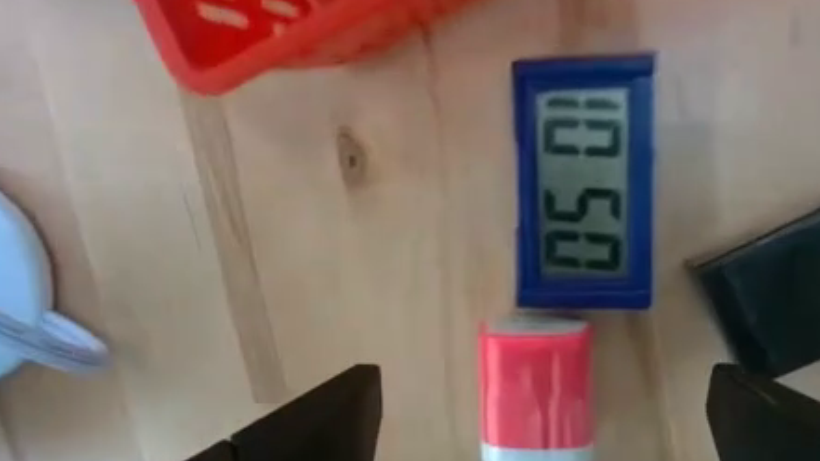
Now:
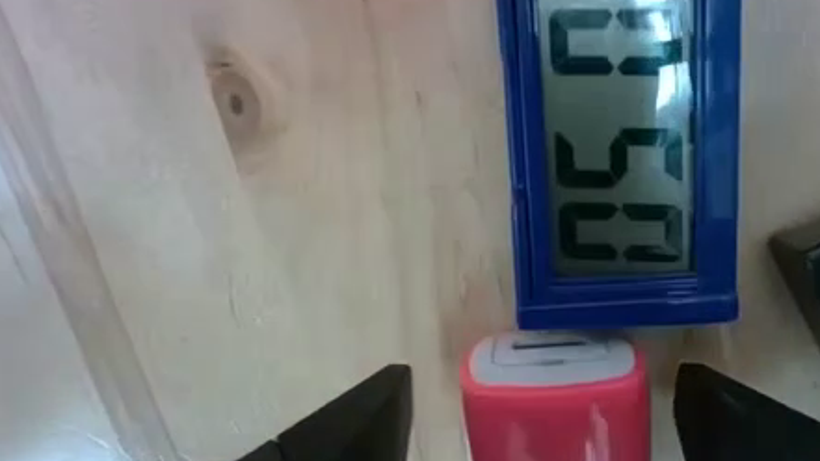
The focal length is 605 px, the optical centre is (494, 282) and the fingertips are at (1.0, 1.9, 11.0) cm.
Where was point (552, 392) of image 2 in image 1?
[533, 339]
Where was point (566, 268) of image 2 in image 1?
[548, 271]
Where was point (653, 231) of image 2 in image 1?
[602, 250]
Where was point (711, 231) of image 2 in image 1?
[635, 251]
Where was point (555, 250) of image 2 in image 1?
[541, 258]
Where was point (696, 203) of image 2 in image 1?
[628, 235]
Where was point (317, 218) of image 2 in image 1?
[394, 236]
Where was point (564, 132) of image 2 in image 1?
[550, 188]
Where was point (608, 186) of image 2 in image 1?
[576, 221]
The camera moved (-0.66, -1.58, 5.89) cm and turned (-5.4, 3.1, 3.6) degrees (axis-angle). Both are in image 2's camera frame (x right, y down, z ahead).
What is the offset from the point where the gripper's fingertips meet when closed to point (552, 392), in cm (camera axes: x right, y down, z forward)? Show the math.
In image 1: (533, 339)
Lens distortion: small
Corrected for the turn = (533, 339) rotated by (5.4, -3.1, -3.6) degrees = (502, 280)
Disparity in y = 280 - 392 = -112 px
Pixels from centre = 280 - 282 = -2 px
Depth = (focal length * move down - pixels from centre * move ahead) / disparity = (605 * (-1.58) - (-2) * 5.89) / (-112) = (-955.9 - (-11.78)) / (-112) = -944.12 / (-112) = 8.4 cm
Right of the camera = (x - centre x) * depth / focal length = (552 - 494) * 8.4 / 605 = 0.8 cm
Down from the camera = (y - centre y) * depth / focal length = (392 - 282) * 8.4 / 605 = 1.5 cm
From the fingertips = (right, down, depth) - fingertips = (0.8, 1.5, 8.4) - (1.0, 1.9, 11.0) = (-0.2, -0.4, -2.6) cm
Would closing now pinch that exact spot? maybe
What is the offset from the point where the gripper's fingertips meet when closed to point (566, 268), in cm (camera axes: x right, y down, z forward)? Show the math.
In image 1: (548, 271)
Lens distortion: small
Corrected for the turn = (548, 271) rotated by (5.4, -3.1, -3.6) degrees = (513, 211)
Disparity in y = 211 - 268 = -57 px
Pixels from centre = 211 - 282 = -71 px
Depth = (focal length * move down - pixels from centre * move ahead) / disparity = (605 * (-1.58) - (-71) * 5.89) / (-57) = (-955.9 - (-418.19)) / (-57) = -537.71 / (-57) = 9.4 cm
Right of the camera = (x - centre x) * depth / focal length = (566 - 494) * 9.4 / 605 = 1.1 cm
Down from the camera = (y - centre y) * depth / focal length = (268 - 282) * 9.4 / 605 = -0.2 cm
From the fingertips = (right, down, depth) - fingertips = (1.1, -0.2, 9.4) - (1.0, 1.9, 11.0) = (0.1, -2.1, -1.6) cm
Would closing now pinch that exact spot? no
